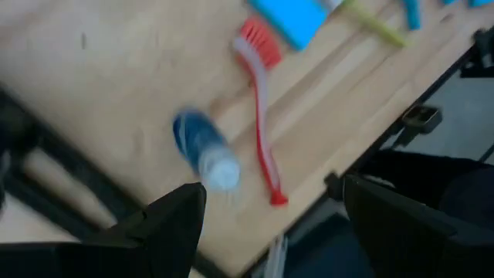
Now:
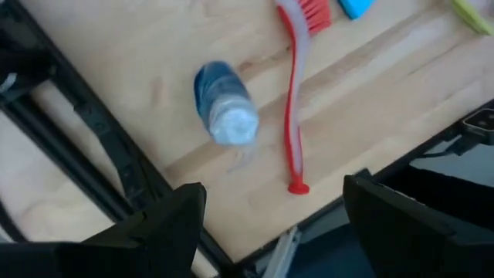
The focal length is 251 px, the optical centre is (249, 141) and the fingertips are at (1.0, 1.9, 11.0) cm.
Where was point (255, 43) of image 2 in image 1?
[220, 85]
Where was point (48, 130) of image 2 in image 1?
[41, 196]
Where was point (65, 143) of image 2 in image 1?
[59, 204]
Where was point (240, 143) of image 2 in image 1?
[228, 186]
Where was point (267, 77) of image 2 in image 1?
[234, 112]
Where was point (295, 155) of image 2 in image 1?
[271, 173]
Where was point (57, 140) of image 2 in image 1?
[51, 204]
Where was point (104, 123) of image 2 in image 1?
[96, 180]
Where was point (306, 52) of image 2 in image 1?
[266, 85]
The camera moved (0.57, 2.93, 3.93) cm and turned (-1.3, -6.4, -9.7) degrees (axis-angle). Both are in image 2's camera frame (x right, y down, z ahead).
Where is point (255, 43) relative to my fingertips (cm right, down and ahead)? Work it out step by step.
In image 1: (220, 85)
Lens distortion: small
With the camera's turn undone = (220, 85) rotated by (1.3, 6.4, 9.7) degrees = (258, 78)
Shift in y = 78 - 43 = 35 px
Pixels from centre = 78 - 141 = -63 px
Depth = (focal length * move down - pixels from centre * move ahead) / shift = (251 * 2.93 - (-63) * 3.93) / 35 = (735.43 - (-247.59)) / 35 = 983.02 / 35 = 28.1 cm
Right of the camera = (x - centre x) * depth / focal length = (255 - 249) * 28.1 / 251 = 0.7 cm
Down from the camera = (y - centre y) * depth / focal length = (43 - 141) * 28.1 / 251 = -11.0 cm
Offset = (right, down, depth) - fingertips = (0.7, -11.0, 28.1) - (1.0, 1.9, 11.0) = (-0.3, -12.9, 17.1) cm
Would closing now pinch that exact spot? no
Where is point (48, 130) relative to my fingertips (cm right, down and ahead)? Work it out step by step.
In image 1: (41, 196)
Lens distortion: small
With the camera's turn undone = (41, 196) rotated by (1.3, 6.4, 9.7) degrees = (80, 155)
Shift in x = 80 - 48 = 32 px
Pixels from centre = 80 - 249 = -169 px
Depth = (focal length * move right - pixels from centre * move ahead) / shift = (251 * 0.57 - (-169) * 3.93) / 32 = (143.07 - (-664.17)) / 32 = 807.24 / 32 = 25.2 cm
Right of the camera ≈ -20.5 cm
Down from the camera ≈ -1.1 cm
Offset = (right, down, depth) - fingertips = (-20.5, -1.1, 25.2) - (1.0, 1.9, 11.0) = (-21.5, -3.0, 14.2) cm
Would closing now pinch that exact spot? no
